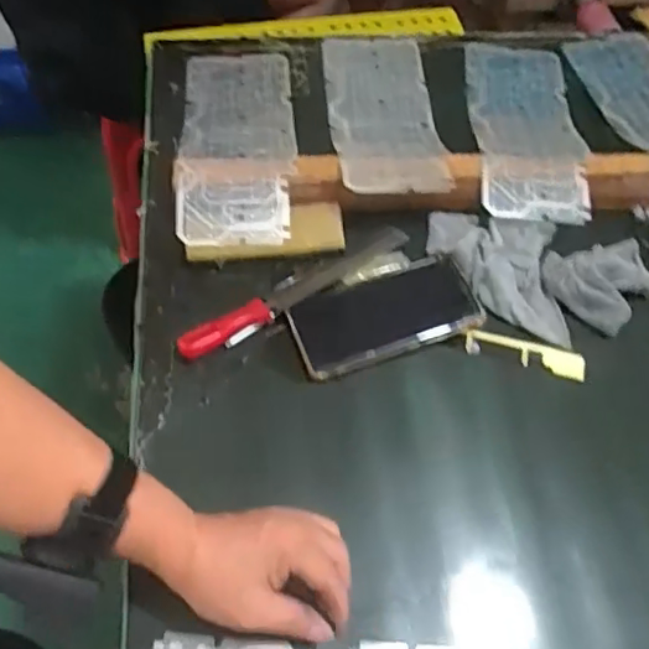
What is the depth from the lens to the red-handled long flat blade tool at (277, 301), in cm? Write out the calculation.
Opposite edges: (178, 354), (405, 234)
Real size across the line of sight: about 22.2 cm
Size in pixels = sqrt((405 - 178)^2 + (354 - 234)^2) = 257 px
Focal length: about 700 px
Distance = focal length * real size / size in pixels = 700 * 22.2 / 257 = 60.5 cm
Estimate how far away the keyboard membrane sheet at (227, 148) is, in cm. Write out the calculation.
Opposite edges: (234, 55), (234, 244)
Real size across the line of sight: about 19.2 cm
Size in pixels = 244 - 55 = 189 px
Distance = focal length * real size / size in pixels = 700 * 19.2 / 189 = 71.1 cm
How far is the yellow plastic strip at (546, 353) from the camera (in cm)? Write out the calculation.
Opposite edges: (465, 338), (585, 369)
Real size across the line of sight: about 10.6 cm
Size in pixels = sqrt((585 - 465)^2 + (369 - 338)^2) = 124 px
Distance = focal length * real size / size in pixels = 700 * 10.6 / 124 = 59.8 cm
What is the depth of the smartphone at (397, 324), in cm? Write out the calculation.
Opposite edges: (297, 347), (470, 288)
Real size across the line of sight: about 16.1 cm
Size in pixels = sqrt((470 - 297)^2 + (347 - 288)^2) = 183 px
Distance = focal length * real size / size in pixels = 700 * 16.1 / 183 = 61.6 cm
